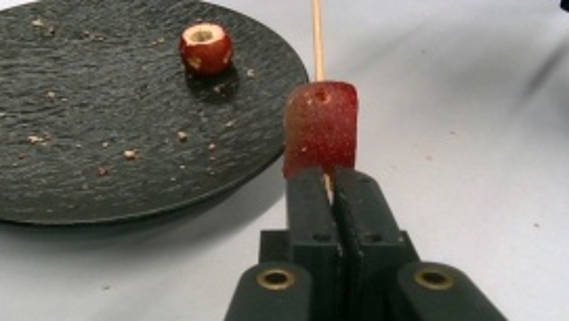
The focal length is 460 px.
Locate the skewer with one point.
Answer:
(315,1)

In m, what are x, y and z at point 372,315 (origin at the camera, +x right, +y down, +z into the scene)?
(0.015, 0.026, 0.076)

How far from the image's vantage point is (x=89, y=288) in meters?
0.170

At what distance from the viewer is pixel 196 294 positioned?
0.173 m

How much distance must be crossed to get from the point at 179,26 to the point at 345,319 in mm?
262

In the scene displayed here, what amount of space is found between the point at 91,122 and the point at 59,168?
1.48 inches

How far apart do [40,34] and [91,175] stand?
5.18 inches

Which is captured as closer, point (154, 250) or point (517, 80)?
point (154, 250)

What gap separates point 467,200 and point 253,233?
109 mm

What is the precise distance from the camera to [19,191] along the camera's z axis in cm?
18.1

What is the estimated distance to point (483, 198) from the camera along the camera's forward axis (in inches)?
8.99

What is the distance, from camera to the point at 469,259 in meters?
0.198

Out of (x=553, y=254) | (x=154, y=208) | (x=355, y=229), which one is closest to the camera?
(x=355, y=229)

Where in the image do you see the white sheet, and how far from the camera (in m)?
(490, 139), 0.267 m

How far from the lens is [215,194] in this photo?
18.2 cm

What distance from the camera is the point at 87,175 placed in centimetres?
19.7

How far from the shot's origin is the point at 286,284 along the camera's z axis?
6.9 cm

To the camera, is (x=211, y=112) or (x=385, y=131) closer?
(x=211, y=112)

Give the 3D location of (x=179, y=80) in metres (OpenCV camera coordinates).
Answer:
(-0.061, -0.046, 0.264)
